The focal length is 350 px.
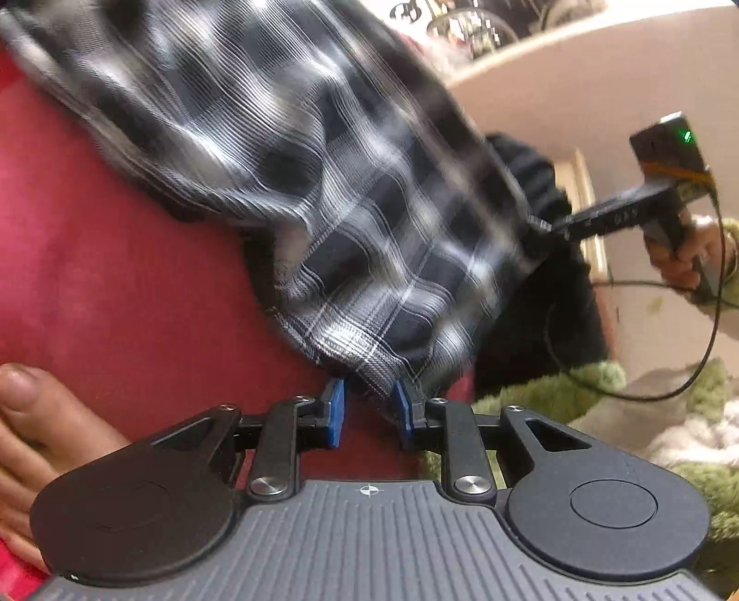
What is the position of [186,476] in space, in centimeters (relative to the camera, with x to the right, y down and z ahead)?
(-4.1, 3.8, 6.3)

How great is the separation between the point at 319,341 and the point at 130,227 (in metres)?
0.101

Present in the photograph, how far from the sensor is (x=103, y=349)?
0.110m

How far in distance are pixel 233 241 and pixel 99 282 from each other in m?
0.068

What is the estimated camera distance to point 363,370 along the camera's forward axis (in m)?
0.161

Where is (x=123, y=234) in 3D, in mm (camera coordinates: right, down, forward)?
(-102, -31, 115)

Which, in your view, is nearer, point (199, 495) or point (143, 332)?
point (199, 495)

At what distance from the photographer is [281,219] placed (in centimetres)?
14.7

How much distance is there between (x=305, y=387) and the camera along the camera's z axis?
180mm

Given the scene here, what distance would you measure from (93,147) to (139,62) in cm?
4.8

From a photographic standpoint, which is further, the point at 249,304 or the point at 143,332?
the point at 249,304

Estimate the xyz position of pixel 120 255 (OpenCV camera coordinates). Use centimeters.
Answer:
(-10.3, -2.2, 11.5)

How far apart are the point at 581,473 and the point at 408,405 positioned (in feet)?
0.210

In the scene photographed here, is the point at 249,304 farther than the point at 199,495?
Yes

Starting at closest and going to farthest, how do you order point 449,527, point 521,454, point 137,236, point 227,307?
point 449,527 < point 521,454 < point 137,236 < point 227,307

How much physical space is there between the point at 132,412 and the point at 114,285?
55mm

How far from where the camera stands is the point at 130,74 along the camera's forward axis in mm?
102

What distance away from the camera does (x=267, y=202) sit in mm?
144

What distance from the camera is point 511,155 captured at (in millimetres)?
364

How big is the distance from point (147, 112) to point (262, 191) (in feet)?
0.223

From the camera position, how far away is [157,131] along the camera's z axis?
4.48 inches

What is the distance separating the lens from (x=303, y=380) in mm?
180

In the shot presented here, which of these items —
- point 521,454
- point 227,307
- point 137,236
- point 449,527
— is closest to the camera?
point 449,527
